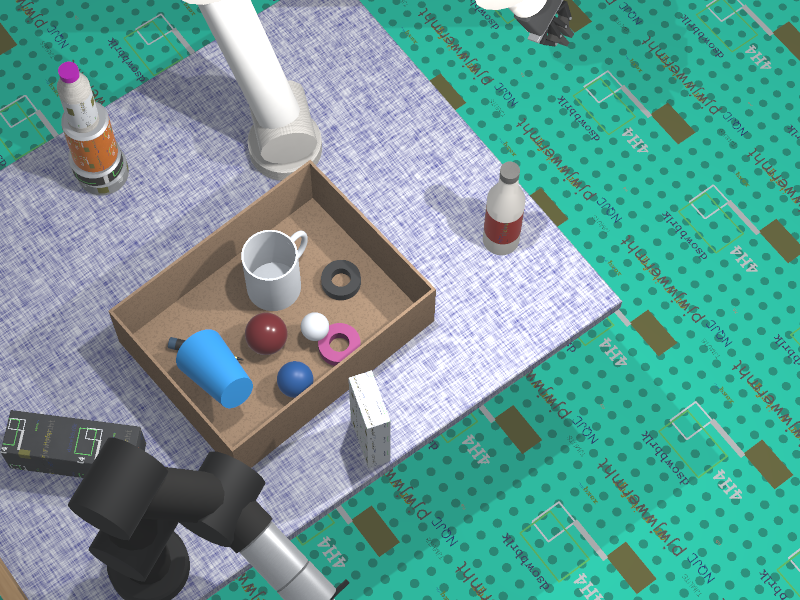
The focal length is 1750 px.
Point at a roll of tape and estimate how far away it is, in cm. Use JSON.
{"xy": [334, 334], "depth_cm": 275.2}
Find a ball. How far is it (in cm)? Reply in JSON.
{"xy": [294, 378], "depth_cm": 268.0}
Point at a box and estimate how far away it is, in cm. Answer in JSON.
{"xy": [369, 419], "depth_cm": 252.9}
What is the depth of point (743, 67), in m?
3.825
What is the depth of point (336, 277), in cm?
281.3
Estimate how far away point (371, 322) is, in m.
2.780
